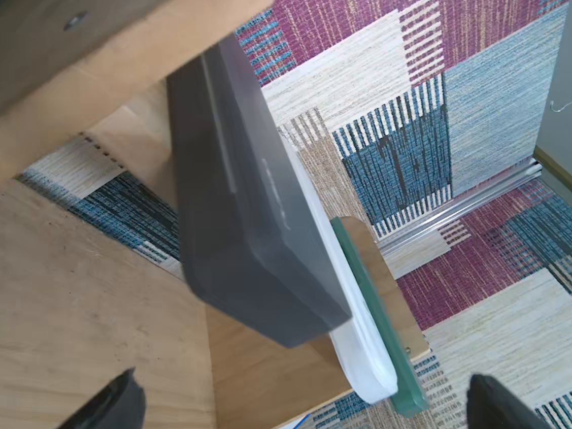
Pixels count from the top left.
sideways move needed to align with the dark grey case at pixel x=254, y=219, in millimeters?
Left 14 mm.
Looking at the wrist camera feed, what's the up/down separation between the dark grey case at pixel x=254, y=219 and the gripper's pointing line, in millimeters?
Up 46 mm.
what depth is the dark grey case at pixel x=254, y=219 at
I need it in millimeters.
85 mm.
